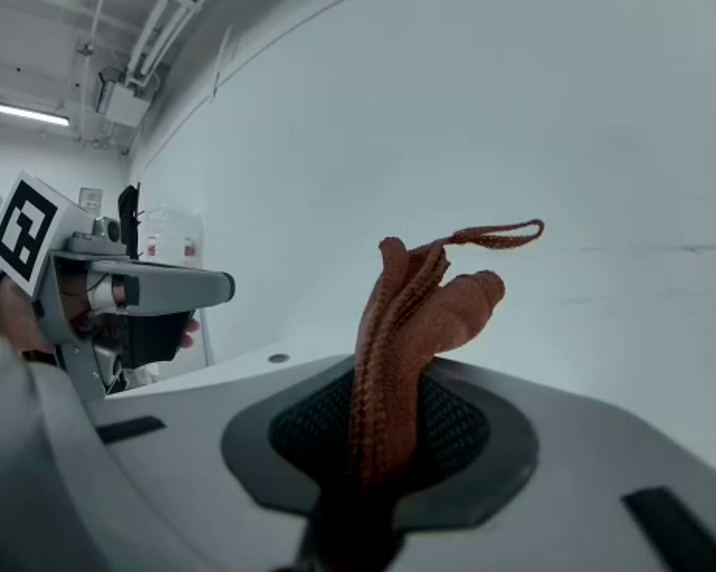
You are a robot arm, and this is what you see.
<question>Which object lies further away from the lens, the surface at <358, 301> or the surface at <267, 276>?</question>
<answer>the surface at <267, 276></answer>
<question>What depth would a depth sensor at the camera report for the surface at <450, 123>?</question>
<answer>46.1 cm</answer>
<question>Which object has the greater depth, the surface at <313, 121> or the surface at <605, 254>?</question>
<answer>the surface at <313, 121></answer>
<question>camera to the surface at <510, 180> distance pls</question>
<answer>41.1 cm</answer>
